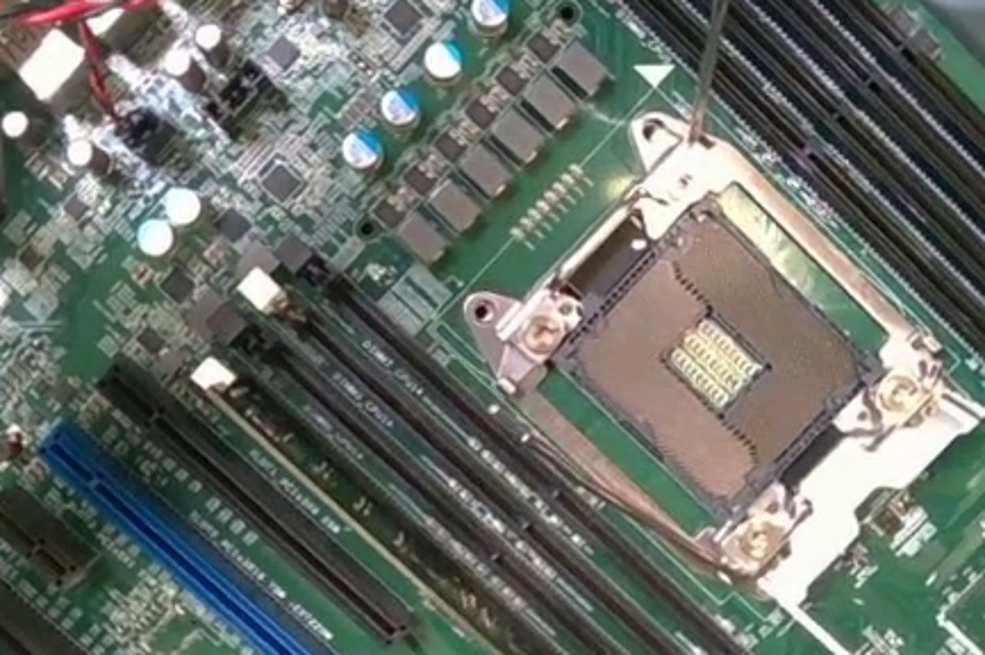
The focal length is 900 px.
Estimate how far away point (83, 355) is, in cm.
20.9
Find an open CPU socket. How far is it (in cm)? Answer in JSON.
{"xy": [722, 374], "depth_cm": 21.0}
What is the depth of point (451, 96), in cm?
20.4
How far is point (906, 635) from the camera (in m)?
0.216
